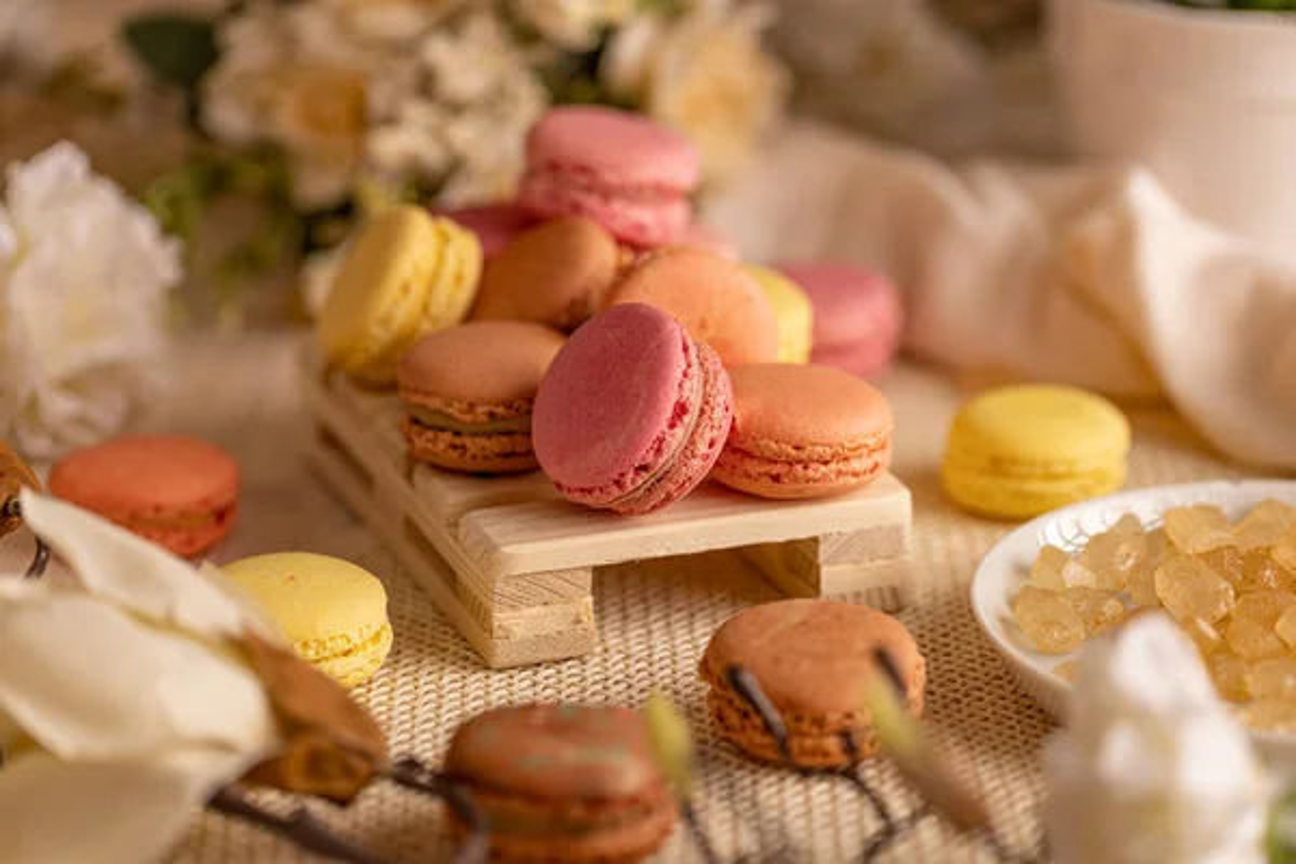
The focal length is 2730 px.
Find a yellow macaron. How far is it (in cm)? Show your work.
Position in the image: (1033, 450)
Opposite edges: (942, 465), (1128, 435)
Span in the image = sqrt((1128 - 942)^2 + (465 - 435)^2) = 188 px
Actual span ≈ 4.5 cm
Depth = focal length * actual span / span in the image = 2730 * 4.5 / 188 = 65.3 cm
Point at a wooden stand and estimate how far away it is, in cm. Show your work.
Position in the image: (562, 543)
Opposite edges: (316, 469), (908, 573)
Span in the image = sqrt((908 - 316)^2 + (573 - 469)^2) = 601 px
Actual span ≈ 13.2 cm
Depth = focal length * actual span / span in the image = 2730 * 13.2 / 601 = 60.0 cm
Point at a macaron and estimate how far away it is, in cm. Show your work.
Position in the image: (808, 677)
Opposite edges: (709, 687), (925, 666)
Span in the image = sqrt((925 - 709)^2 + (687 - 666)^2) = 217 px
Actual span ≈ 4.3 cm
Depth = focal length * actual span / span in the image = 2730 * 4.3 / 217 = 54.1 cm
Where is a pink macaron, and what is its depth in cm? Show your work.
Position in the image: (631, 411)
Opposite edges: (584, 504), (679, 322)
Span in the image = sqrt((679 - 584)^2 + (504 - 322)^2) = 205 px
Actual span ≈ 4.3 cm
Depth = focal length * actual span / span in the image = 2730 * 4.3 / 205 = 57.3 cm
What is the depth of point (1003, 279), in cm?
75.6
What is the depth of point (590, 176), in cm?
65.8
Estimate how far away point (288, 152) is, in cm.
78.3
